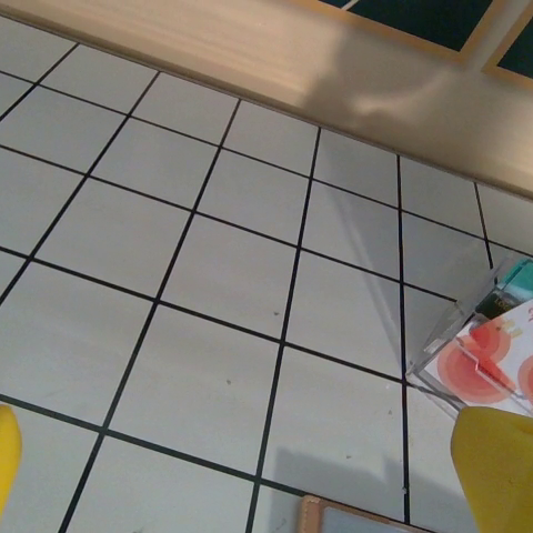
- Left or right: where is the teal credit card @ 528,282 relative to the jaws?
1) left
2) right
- 2) right
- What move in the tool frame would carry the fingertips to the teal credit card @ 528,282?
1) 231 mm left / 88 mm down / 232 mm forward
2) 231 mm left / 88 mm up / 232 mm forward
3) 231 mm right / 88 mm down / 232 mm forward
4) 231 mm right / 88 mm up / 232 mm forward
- 3) 231 mm right / 88 mm down / 232 mm forward
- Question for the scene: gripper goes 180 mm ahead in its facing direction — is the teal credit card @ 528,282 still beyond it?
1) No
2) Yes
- 2) Yes
